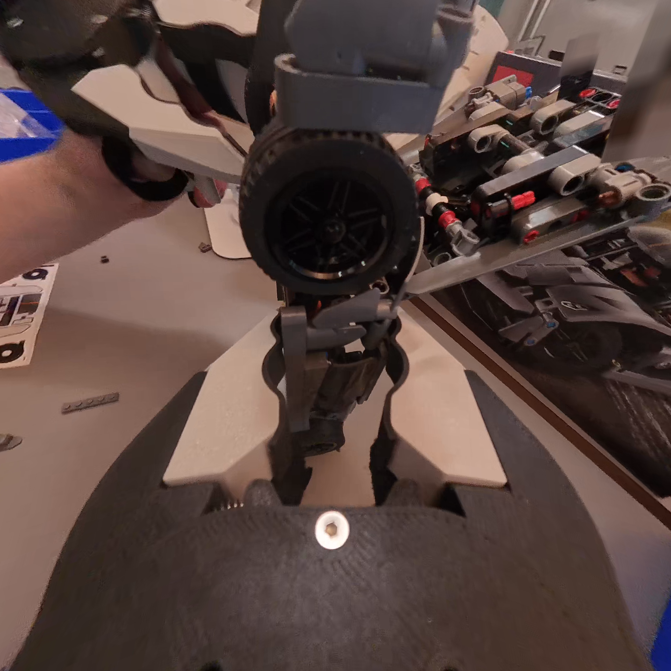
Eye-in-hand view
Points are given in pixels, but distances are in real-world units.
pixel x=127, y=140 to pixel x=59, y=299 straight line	28.8 cm
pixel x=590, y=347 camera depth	28.2 cm
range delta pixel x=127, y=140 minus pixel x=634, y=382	-13.0 cm
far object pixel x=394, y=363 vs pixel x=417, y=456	Pixel x=394, y=363
